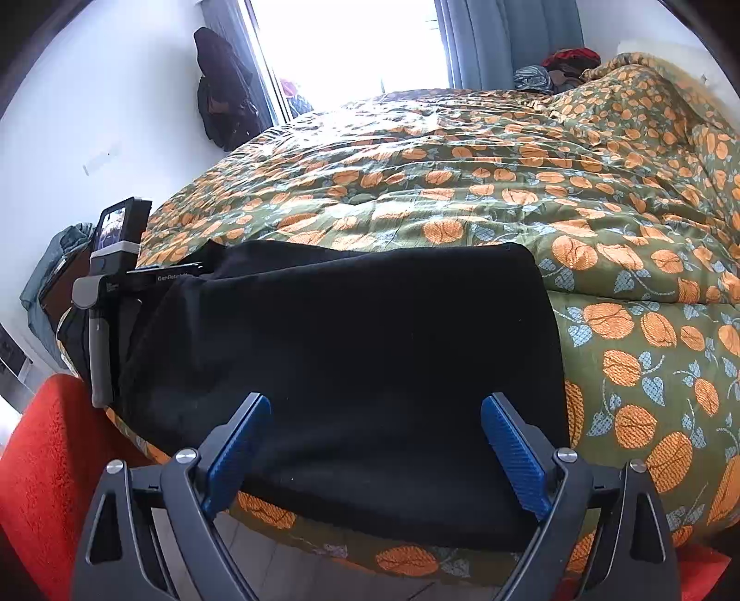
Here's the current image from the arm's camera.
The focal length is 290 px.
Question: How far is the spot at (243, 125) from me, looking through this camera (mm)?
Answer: Around 1887 mm.

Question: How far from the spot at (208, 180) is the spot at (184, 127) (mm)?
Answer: Around 1912 mm.

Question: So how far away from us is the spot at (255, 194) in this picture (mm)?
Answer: Around 480 mm.

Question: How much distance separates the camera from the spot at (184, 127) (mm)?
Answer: Around 1668 mm.

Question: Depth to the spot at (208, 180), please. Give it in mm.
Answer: Around 741 mm.

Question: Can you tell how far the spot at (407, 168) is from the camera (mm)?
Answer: Around 404 mm.

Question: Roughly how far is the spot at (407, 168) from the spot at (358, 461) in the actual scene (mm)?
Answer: Around 415 mm.

